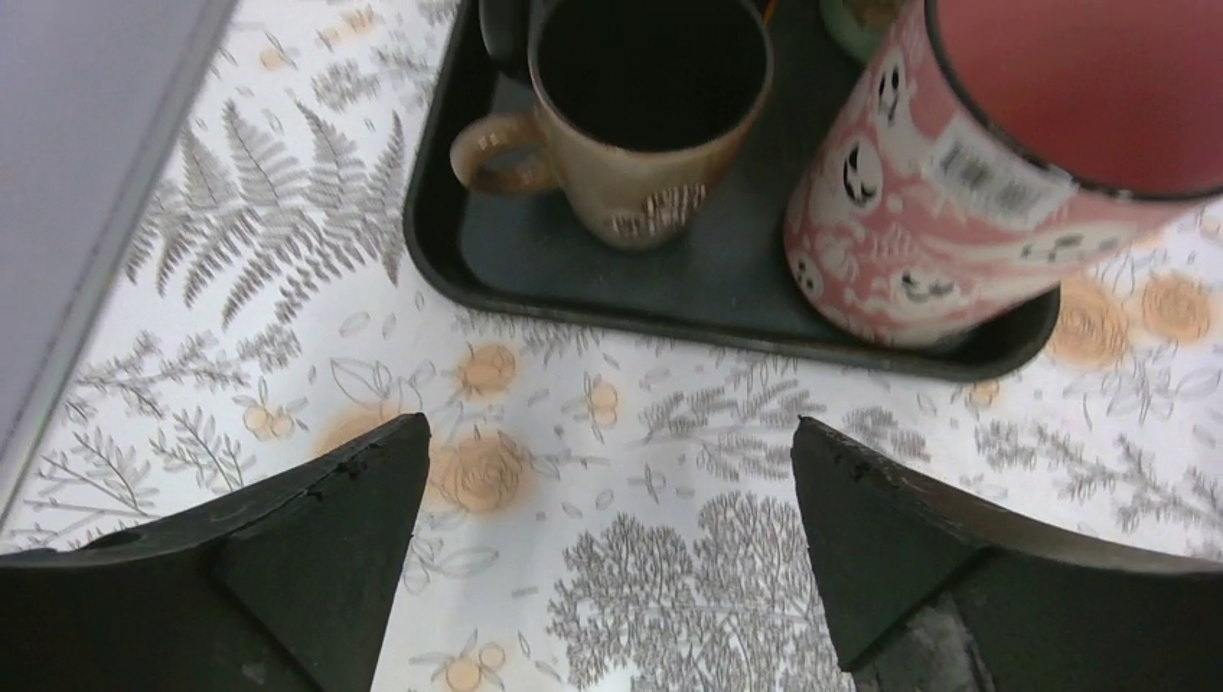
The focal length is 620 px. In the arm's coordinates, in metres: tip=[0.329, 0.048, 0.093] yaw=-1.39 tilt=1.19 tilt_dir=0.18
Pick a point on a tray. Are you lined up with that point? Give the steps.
Tray: pixel (506, 255)
Going straight down, the gripper lands at: (604, 472)
Offset right in the image ≈ -0.040 m
Offset up in the image ≈ 0.083 m
Image right, in the arm's axes = (cos(yaw), sin(yaw)) = (cos(-1.39), sin(-1.39)) = (0.180, -0.984)
Image up, in the arm's axes = (-sin(yaw), cos(yaw)) = (0.984, 0.180)
Move = offset right · image right + offset up · image up = -0.040 · (0.180, -0.984) + 0.083 · (0.984, 0.180) = (0.074, 0.054) m
Goal = tip + move = (0.329, 0.048) + (0.074, 0.054) = (0.403, 0.102) m
Length of the move = √(0.074² + 0.054²) = 0.092 m
Lined up (within 0.02 m)? 0.092 ≥ 0.02, so no
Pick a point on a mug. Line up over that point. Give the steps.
Mug: pixel (1021, 147)
Going straight down, the gripper lands at: (604, 472)
Offset right in the image ≈ 0.085 m
Offset up in the image ≈ 0.053 m
Image right, in the arm's axes = (cos(yaw), sin(yaw)) = (cos(-1.39), sin(-1.39)) = (0.180, -0.984)
Image up, in the arm's axes = (-sin(yaw), cos(yaw)) = (0.984, 0.180)
Move = offset right · image right + offset up · image up = 0.085 · (0.180, -0.984) + 0.053 · (0.984, 0.180) = (0.067, -0.074) m
Goal = tip + move = (0.329, 0.048) + (0.067, -0.074) = (0.396, -0.026) m
Length of the move = √(0.067² + (-0.074)²) = 0.100 m
Already lined up (within 0.02 m)? 0.100 ≥ 0.02, so no
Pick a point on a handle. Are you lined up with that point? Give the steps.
Handle: pixel (502, 133)
Going straight down, the gripper lands at: (604, 472)
Offset right in the image ≈ -0.029 m
Offset up in the image ≈ 0.084 m
Image right, in the arm's axes = (cos(yaw), sin(yaw)) = (cos(-1.39), sin(-1.39)) = (0.180, -0.984)
Image up, in the arm's axes = (-sin(yaw), cos(yaw)) = (0.984, 0.180)
Move = offset right · image right + offset up · image up = -0.029 · (0.180, -0.984) + 0.084 · (0.984, 0.180) = (0.077, 0.044) m
Goal = tip + move = (0.329, 0.048) + (0.077, 0.044) = (0.406, 0.092) m
Length of the move = √(0.077² + 0.044²) = 0.089 m
Lined up (within 0.02 m)? 0.089 ≥ 0.02, so no
